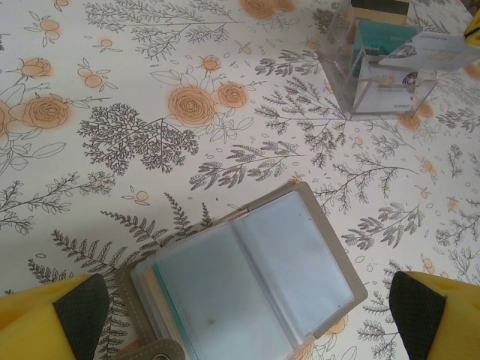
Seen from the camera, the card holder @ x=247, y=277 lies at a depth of 19.5 cm.
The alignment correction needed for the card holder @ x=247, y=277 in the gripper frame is 0.1 cm to the right and 7.2 cm down.
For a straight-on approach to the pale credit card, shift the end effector 17.3 cm to the right and 6.2 cm up.
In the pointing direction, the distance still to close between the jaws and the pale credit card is 21.5 cm.
